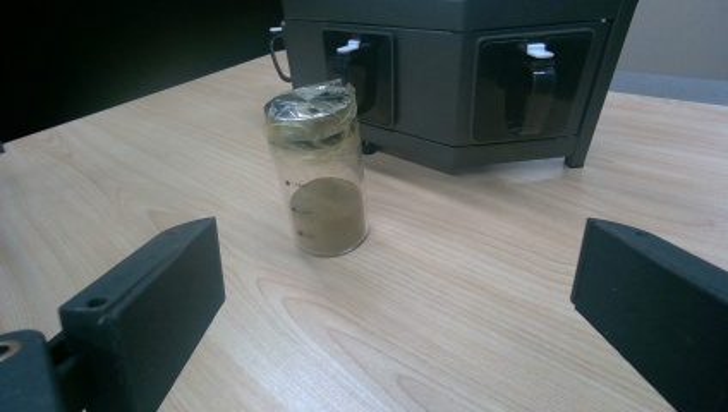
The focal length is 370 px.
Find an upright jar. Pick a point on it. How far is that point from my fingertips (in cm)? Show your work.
Where the fingertips would meet: at (392, 227), depth ~ 11.2 cm
Upright jar: at (320, 169), depth ~ 22.5 cm
Forward = object depth - fingertip depth = 22.5 - 11.2 = 11.3 cm
Right of the fingertips ~ -3.5 cm
Down from the fingertips ~ -2.9 cm
Total distance = sqrt(forward**2 + right**2 + down**2) = sqrt(11.3**2 + (-3.5)**2 + (-2.9)**2) = 12.2 cm
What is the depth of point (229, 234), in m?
0.29
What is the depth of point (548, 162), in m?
0.34
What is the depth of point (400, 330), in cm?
20.7
